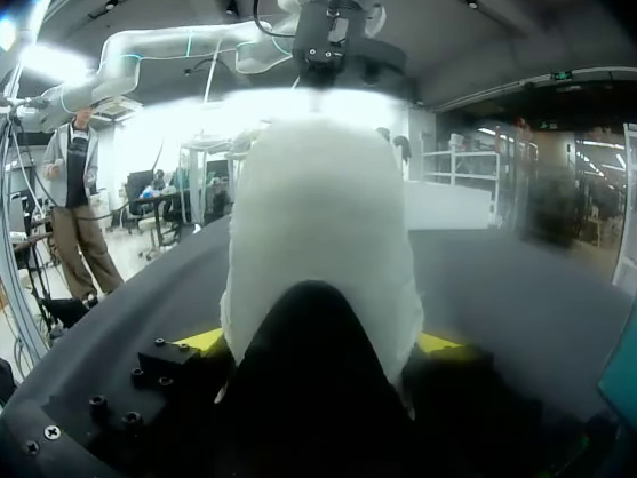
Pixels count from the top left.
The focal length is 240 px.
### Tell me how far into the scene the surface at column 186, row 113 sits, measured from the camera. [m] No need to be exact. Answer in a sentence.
In camera coordinates, the surface at column 186, row 113 has a depth of 3.8 m.

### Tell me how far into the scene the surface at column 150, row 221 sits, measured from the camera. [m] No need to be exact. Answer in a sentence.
In camera coordinates, the surface at column 150, row 221 has a depth of 2.4 m.

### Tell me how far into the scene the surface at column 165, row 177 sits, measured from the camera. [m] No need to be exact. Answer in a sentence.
In camera coordinates, the surface at column 165, row 177 has a depth of 3.4 m.

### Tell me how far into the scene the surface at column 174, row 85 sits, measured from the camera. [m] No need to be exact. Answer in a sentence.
In camera coordinates, the surface at column 174, row 85 has a depth of 3.5 m.

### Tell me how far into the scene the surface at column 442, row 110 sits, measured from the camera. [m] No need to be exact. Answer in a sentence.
In camera coordinates, the surface at column 442, row 110 has a depth of 4.3 m.

